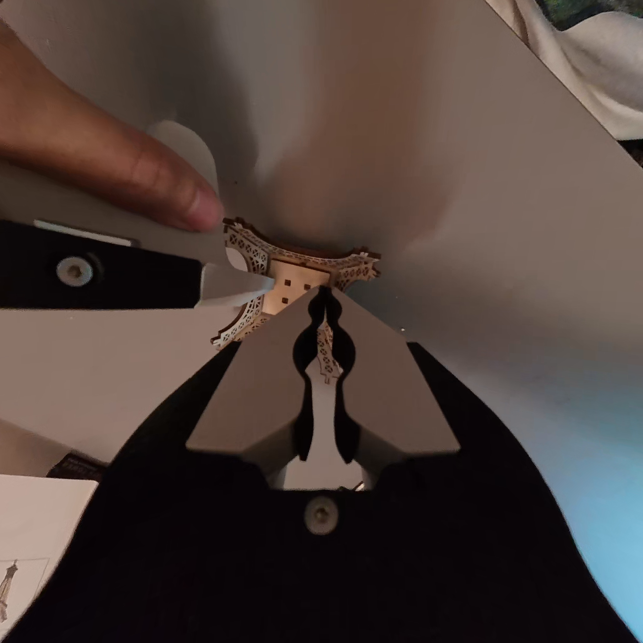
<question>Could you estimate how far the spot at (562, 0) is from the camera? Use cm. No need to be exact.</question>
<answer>11</answer>
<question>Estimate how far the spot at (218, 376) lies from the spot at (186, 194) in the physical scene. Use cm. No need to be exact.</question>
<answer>5</answer>
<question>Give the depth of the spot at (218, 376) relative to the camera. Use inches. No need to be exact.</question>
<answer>3</answer>
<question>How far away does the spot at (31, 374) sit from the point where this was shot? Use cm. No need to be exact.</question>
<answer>21</answer>
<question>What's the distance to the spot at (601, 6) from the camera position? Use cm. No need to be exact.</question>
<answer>11</answer>
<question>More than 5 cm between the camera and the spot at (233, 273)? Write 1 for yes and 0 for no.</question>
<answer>1</answer>
